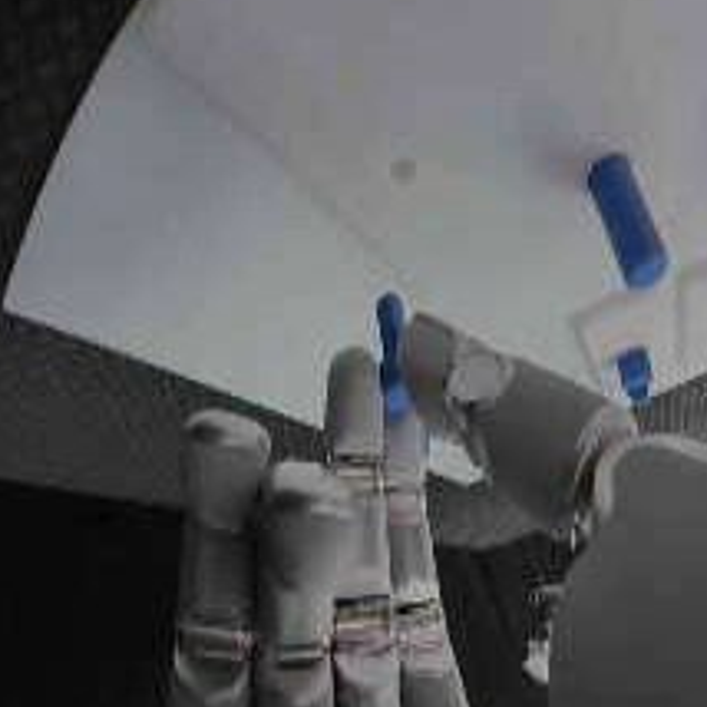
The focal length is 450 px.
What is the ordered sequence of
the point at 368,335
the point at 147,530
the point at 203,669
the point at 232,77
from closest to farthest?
the point at 203,669 < the point at 232,77 < the point at 368,335 < the point at 147,530

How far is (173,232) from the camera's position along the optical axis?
6.37 inches

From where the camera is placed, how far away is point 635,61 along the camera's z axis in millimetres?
123

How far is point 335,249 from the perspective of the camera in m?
0.183

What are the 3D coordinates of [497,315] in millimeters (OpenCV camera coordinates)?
(73, -18, 223)

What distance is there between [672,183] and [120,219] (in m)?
0.213

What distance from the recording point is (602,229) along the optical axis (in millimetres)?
182

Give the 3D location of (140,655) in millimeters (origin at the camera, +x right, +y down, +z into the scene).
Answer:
(-158, 150, 265)

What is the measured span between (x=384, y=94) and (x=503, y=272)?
0.310 ft

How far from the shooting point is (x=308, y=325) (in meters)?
0.212

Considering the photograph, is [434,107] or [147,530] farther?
[147,530]

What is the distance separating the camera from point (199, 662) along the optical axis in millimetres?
78

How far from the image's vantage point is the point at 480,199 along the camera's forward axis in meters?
0.170

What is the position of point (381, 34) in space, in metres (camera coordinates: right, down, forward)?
(0.004, -0.074, 0.123)

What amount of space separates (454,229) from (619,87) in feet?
0.252

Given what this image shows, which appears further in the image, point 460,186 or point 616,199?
point 460,186

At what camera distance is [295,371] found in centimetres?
23.6

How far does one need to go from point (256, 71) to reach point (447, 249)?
9.7 centimetres

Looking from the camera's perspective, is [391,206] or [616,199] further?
[391,206]

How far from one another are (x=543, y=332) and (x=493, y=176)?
10.4 cm

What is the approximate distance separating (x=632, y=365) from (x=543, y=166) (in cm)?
14.8

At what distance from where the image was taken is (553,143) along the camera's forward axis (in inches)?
5.93

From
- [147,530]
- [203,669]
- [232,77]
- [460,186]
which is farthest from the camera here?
[147,530]
